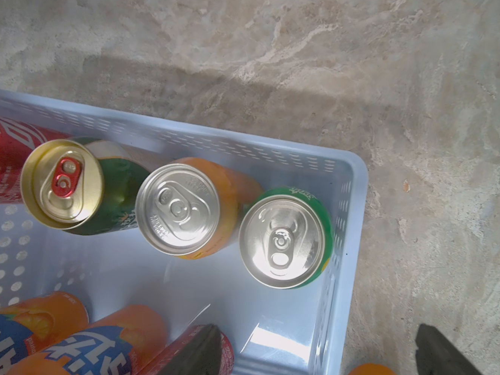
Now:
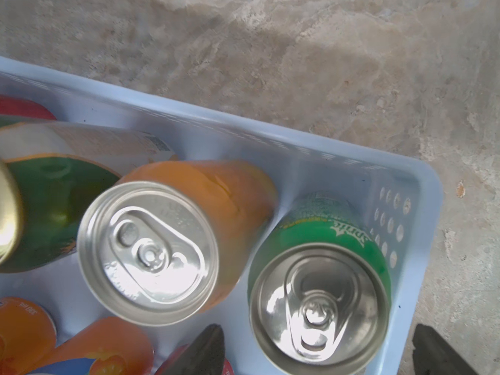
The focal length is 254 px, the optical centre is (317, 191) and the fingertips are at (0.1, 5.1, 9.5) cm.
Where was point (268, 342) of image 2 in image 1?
[252, 265]
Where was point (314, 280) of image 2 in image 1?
[279, 220]
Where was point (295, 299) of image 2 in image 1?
[267, 232]
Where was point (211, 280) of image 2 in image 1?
[215, 224]
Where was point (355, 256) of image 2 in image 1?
[303, 203]
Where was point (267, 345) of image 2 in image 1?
[251, 268]
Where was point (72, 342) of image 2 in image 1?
[104, 319]
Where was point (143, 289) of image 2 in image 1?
[172, 231]
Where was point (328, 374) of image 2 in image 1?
[291, 286]
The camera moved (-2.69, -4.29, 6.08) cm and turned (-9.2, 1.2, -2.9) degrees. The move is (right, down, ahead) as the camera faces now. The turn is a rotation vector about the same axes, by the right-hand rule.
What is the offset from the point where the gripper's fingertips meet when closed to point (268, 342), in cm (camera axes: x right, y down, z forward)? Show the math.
In image 1: (252, 265)
Lens distortion: small
Without the rotation = (252, 265) rotated by (9.2, -1.2, 2.9) degrees = (246, 219)
Disparity in y = 219 - 342 = -123 px
Pixels from centre = 219 - 191 = 28 px
Depth = (focal length · move down - pixels from centre · move ahead) / disparity = (254 · (-4.29) - 28 · 6.08) / (-123) = (-1089.66 - 170.24) / (-123) = -1259.9 / (-123) = 10.2 cm
Right of the camera ≈ -2.0 cm
Down from the camera ≈ 5.6 cm
From the fingertips = (right, down, depth) - fingertips = (-2.0, 5.6, 10.2) - (0.1, 5.1, 9.5) = (-2.1, 0.5, 0.7) cm
If I closed now, would that point be between the fingertips? maybe
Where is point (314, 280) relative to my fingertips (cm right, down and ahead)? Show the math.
In image 1: (279, 220)
Lens distortion: small
Without the rotation = (279, 220) rotated by (9.2, -1.2, 2.9) degrees = (273, 177)
Disparity in y = 177 - 280 = -103 px
Pixels from centre = 177 - 191 = -14 px
Depth = (focal length · move down - pixels from centre · move ahead) / disparity = (254 · (-4.29) - (-14) · 6.08) / (-103) = (-1089.66 - (-85.12)) / (-103) = -1004.54 / (-103) = 9.8 cm
Right of the camera ≈ -0.1 cm
Down from the camera ≈ 3.2 cm
From the fingertips = (right, down, depth) - fingertips = (-0.1, 3.2, 9.8) - (0.1, 5.1, 9.5) = (-0.2, -1.9, 0.3) cm
If I closed now, would that point be between the fingertips? maybe
